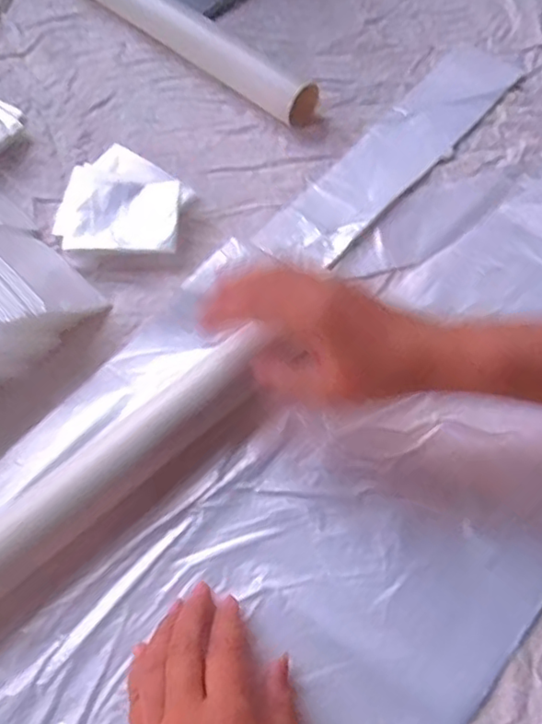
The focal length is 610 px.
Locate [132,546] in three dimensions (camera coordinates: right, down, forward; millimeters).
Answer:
(-84, 113, 367)

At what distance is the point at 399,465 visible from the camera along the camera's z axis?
0.388 meters

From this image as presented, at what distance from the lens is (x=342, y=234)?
474 millimetres

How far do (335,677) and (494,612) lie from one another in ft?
0.325

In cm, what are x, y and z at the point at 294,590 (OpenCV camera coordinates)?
(1.4, 13.5, 35.5)

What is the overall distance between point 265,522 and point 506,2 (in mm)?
553

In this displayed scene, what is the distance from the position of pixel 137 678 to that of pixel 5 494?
143 mm

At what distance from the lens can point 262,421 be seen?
1.307ft

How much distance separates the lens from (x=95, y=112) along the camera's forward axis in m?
0.552

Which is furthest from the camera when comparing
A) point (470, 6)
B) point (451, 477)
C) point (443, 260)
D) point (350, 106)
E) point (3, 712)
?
point (470, 6)

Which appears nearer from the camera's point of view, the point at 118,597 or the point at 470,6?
the point at 118,597

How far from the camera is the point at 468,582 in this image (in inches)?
14.00

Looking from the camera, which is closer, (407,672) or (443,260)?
(407,672)

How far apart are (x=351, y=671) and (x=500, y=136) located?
0.437m

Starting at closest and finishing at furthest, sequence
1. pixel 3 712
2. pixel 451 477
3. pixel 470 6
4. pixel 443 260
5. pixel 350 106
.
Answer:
pixel 3 712 < pixel 451 477 < pixel 443 260 < pixel 350 106 < pixel 470 6

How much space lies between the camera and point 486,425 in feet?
1.312

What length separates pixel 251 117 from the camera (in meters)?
0.542

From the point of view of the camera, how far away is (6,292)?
0.401 metres

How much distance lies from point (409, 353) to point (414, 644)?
0.547ft

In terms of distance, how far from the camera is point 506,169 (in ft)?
1.640

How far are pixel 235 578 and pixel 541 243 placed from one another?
0.331 meters

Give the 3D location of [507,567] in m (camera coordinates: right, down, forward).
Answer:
(0.140, 0.122, 0.359)

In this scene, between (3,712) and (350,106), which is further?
(350,106)
